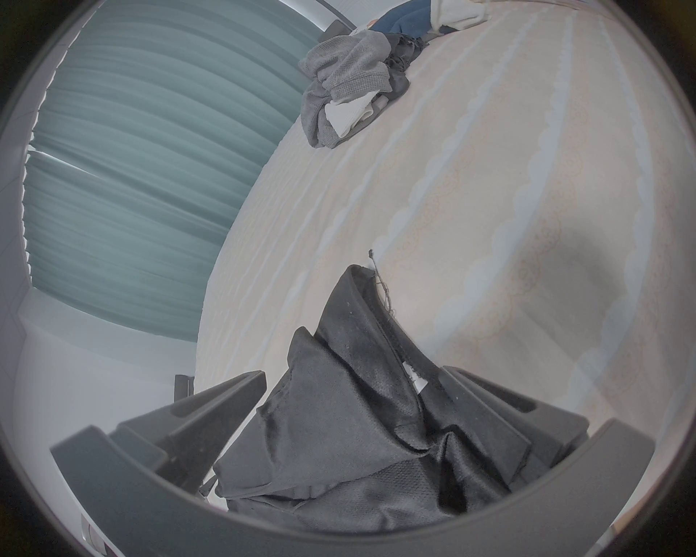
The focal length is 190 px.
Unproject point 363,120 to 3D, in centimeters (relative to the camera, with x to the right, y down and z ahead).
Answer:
(2.3, -23.7, 22.9)

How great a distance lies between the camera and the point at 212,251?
4.703 feet

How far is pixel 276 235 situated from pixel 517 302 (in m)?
0.36

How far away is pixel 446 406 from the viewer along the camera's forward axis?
0.08 meters

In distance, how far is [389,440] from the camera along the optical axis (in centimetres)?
8.5

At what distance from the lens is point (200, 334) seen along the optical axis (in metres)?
0.86

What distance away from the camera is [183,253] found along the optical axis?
1.31m

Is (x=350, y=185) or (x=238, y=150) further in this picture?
(x=238, y=150)

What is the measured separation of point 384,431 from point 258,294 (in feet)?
0.98

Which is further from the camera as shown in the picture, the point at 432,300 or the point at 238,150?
the point at 238,150

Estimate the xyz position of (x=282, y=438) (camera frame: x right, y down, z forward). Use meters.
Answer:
(-0.064, 0.156, 0.144)

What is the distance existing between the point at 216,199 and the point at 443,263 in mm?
1642

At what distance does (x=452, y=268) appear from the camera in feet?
0.35

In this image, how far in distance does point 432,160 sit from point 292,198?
0.28 meters

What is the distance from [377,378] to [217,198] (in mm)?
1642

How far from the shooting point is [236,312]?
1.318 ft

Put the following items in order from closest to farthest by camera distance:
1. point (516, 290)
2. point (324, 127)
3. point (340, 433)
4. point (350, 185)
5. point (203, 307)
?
point (516, 290) → point (340, 433) → point (350, 185) → point (324, 127) → point (203, 307)

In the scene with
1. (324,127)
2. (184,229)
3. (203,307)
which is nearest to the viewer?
(324,127)

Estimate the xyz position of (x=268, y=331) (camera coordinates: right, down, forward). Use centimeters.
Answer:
(-11.3, 7.4, 25.1)

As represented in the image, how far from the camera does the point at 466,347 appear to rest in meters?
0.09

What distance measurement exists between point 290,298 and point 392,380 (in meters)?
0.17

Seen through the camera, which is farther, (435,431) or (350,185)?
(350,185)

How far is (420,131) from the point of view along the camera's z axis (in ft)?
0.51
